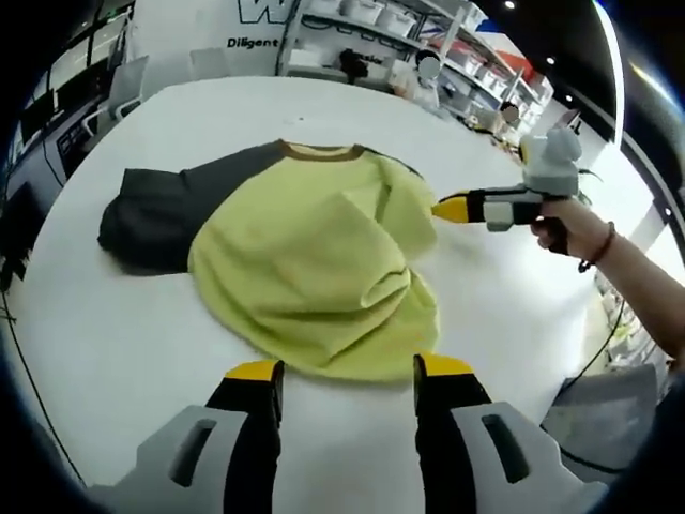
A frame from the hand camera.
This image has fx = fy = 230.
**Please tell me the depth of the spot at (202,114) as seen from the camera. Report lengths in inches.**
approximately 12.9 in

**Is the gap between the camera and the spot at (405,121) smaller than 10 in? Answer yes or no.**
no

**Could you check which is nearer to the camera, the spot at (299,99) or the spot at (286,138)?**
the spot at (286,138)

**The spot at (480,101) is further than the spot at (183,302) by how much? Report lengths in inches.**
approximately 92.3 in

